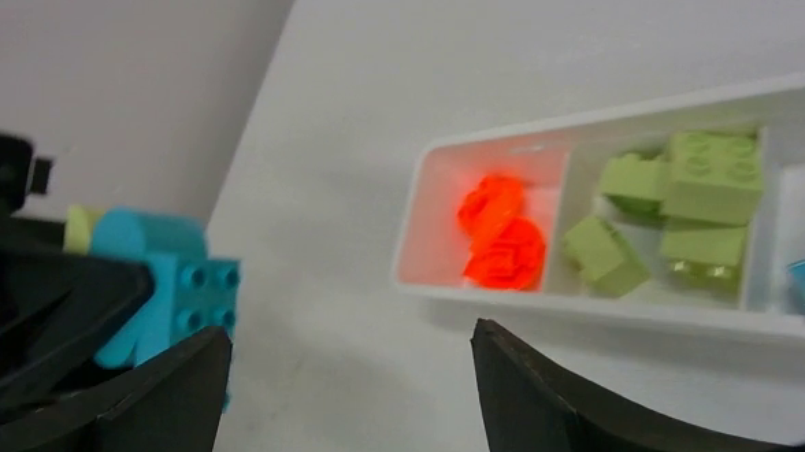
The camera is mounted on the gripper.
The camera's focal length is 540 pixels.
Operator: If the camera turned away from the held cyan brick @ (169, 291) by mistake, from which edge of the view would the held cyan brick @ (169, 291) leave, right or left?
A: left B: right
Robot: A
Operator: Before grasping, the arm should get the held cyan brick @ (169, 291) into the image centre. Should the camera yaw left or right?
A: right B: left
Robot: B
